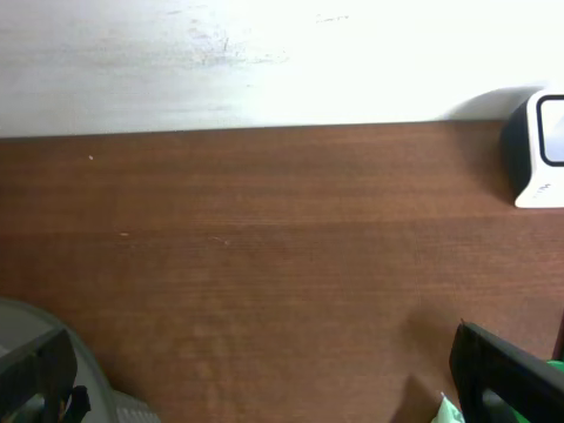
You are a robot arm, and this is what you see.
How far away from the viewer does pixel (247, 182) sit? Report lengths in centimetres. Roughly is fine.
51 centimetres
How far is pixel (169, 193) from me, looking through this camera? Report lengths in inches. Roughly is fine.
20 inches
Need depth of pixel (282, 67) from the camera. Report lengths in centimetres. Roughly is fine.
45 centimetres
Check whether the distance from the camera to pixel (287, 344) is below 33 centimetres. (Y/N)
N
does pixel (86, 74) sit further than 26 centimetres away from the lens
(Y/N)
Y
